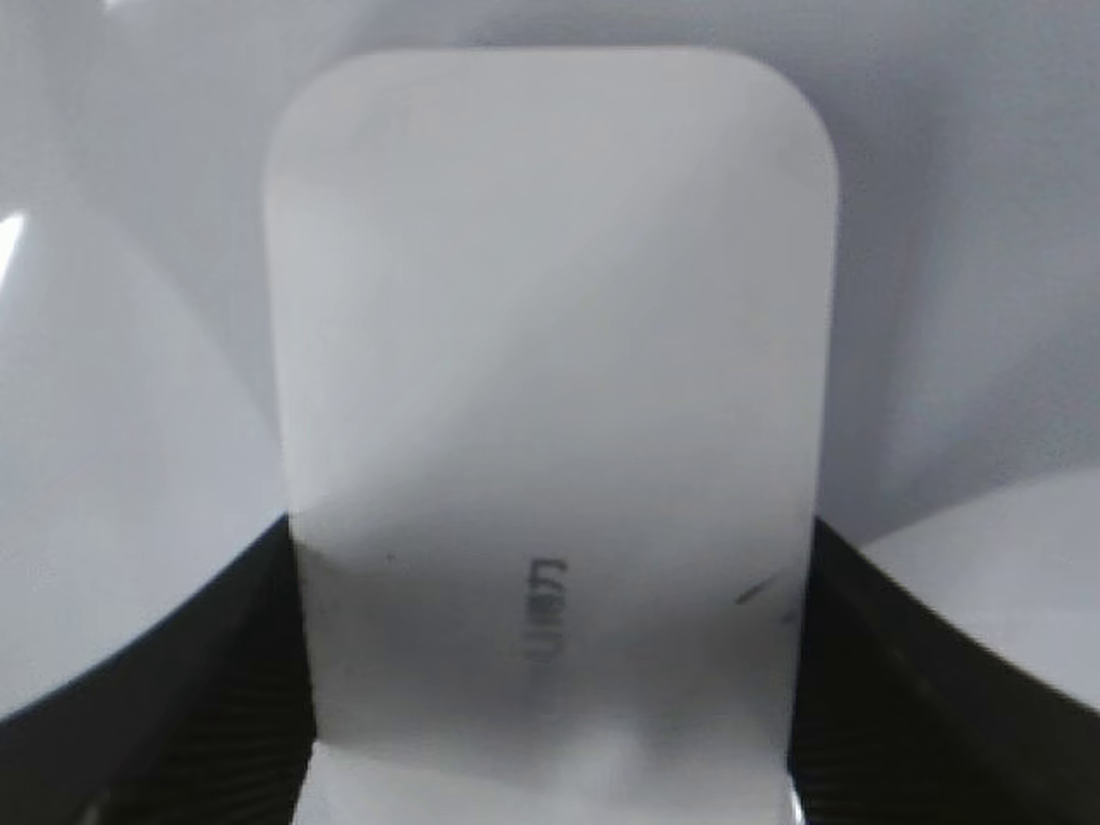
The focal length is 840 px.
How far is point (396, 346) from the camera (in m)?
0.09
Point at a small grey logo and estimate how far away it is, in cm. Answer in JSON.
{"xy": [542, 614], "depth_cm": 10.1}
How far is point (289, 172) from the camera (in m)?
0.09
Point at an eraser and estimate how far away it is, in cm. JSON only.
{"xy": [554, 413], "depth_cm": 9.5}
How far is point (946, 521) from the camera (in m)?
0.14
